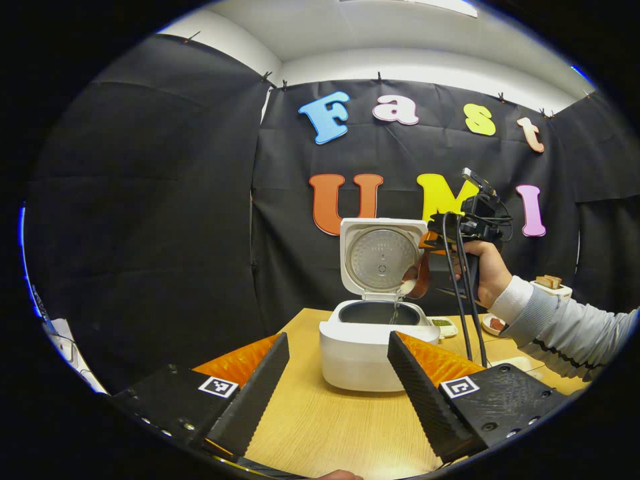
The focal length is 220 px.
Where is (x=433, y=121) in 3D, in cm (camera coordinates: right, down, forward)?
(50.9, -64.8, 74.5)

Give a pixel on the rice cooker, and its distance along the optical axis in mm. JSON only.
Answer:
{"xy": [361, 353], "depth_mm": 280}

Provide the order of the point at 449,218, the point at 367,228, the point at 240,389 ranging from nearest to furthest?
the point at 240,389 → the point at 449,218 → the point at 367,228

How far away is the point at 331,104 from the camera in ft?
2.870

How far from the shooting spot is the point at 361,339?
0.282 metres

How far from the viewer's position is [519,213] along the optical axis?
653 mm

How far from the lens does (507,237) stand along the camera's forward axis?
67.9cm

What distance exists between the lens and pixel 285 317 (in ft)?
3.128

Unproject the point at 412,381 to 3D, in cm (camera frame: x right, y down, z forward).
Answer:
(4.8, 9.0, 8.4)

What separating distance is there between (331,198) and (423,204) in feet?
1.277

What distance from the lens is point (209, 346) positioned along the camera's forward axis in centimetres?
69.8

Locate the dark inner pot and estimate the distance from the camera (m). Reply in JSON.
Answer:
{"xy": [378, 313], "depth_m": 0.510}

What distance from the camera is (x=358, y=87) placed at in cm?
82.8

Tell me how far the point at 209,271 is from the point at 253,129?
0.754 meters

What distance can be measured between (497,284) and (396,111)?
0.969 m

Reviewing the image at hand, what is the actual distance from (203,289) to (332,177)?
0.747 m

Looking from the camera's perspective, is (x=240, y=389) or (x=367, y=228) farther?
(x=367, y=228)

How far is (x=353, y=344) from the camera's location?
0.928ft
